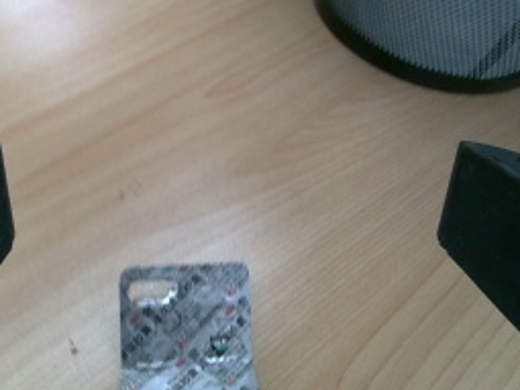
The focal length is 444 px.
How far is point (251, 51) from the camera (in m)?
0.303
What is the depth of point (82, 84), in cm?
27.8
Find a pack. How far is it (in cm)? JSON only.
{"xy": [192, 338], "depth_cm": 19.2}
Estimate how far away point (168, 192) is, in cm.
24.1
